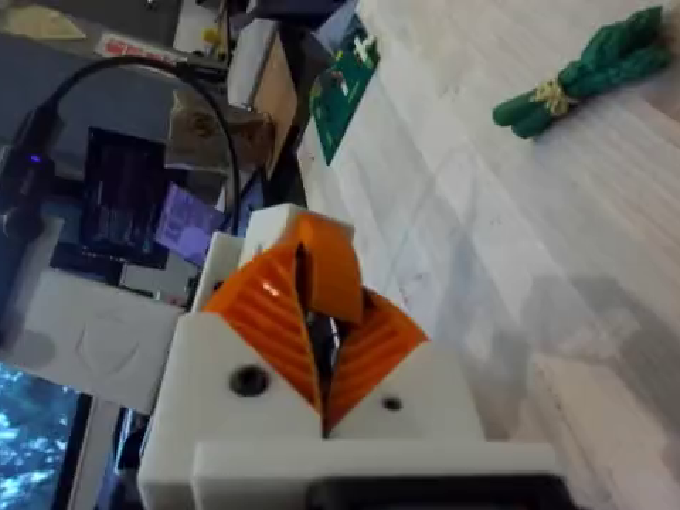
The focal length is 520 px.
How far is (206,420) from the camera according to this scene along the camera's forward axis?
5.06 inches

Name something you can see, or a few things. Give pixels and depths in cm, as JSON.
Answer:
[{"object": "dark-green vegetable", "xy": [587, 64], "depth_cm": 28.0}]

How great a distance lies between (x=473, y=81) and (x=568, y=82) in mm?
137

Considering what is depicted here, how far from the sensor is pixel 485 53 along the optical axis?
1.364 feet

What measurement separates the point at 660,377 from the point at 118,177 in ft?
6.535

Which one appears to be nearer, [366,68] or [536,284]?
[536,284]

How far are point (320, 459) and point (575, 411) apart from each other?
0.684ft

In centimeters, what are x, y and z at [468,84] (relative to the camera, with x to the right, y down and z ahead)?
(10.5, -14.0, 42.8)

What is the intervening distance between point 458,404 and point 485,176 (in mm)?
270

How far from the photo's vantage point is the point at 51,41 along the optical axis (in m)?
2.861

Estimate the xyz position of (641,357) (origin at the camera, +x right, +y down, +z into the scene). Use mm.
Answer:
(138, 47, 246)

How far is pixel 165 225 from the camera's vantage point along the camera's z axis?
207.2 centimetres

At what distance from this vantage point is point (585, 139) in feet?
0.994

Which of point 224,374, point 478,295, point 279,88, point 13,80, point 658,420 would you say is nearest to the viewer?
point 224,374

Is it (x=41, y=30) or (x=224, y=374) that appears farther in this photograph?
(x=41, y=30)

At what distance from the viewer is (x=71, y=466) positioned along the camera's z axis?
339.2 cm

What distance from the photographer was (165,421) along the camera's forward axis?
5.03 inches

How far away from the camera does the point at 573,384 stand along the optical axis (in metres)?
0.277
